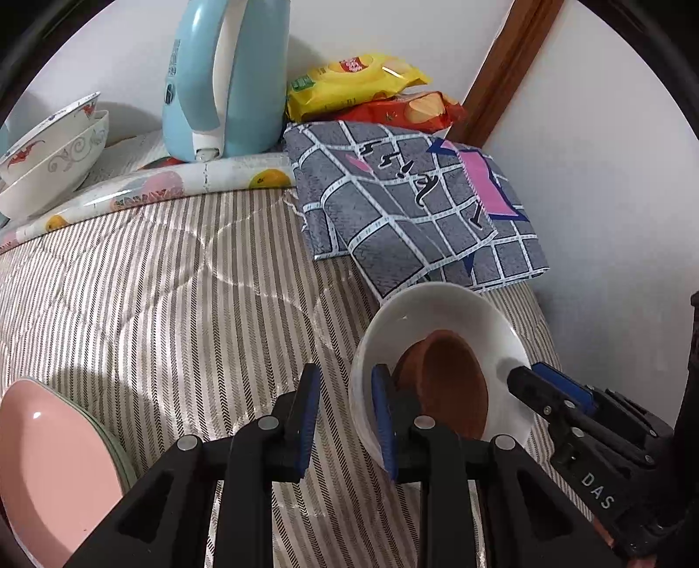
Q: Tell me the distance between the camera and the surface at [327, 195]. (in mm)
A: ~178mm
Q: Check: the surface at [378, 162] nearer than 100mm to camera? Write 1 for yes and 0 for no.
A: 0
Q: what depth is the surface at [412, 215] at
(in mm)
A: ~208mm
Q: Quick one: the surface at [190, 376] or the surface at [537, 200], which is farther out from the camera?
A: the surface at [537, 200]
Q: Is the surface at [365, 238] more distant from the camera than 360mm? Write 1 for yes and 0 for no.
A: 0
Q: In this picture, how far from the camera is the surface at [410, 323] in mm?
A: ~153mm
